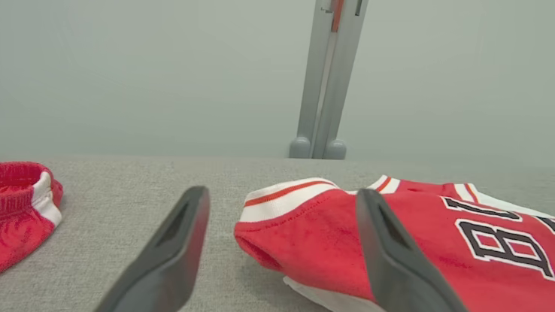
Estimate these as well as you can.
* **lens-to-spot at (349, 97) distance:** 67 centimetres
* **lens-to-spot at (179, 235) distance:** 8 centimetres
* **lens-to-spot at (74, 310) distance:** 21 centimetres
